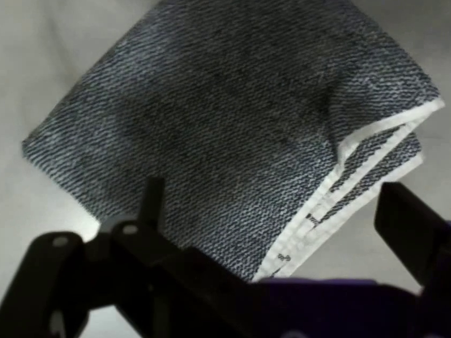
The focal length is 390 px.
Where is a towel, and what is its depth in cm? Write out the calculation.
Position in the image: (257, 99)
Opposite edges: (136, 25), (338, 227)
Size in the image = sqrt((338 - 136)**2 + (227 - 25)**2) = 286 px
Actual size ~ 21.9 cm
Distance from the camera = focal length * actual size / size in the image = 390 * 21.9 / 286 = 29.9 cm
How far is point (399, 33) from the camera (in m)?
0.331
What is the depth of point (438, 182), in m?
0.343
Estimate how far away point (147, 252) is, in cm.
10.4
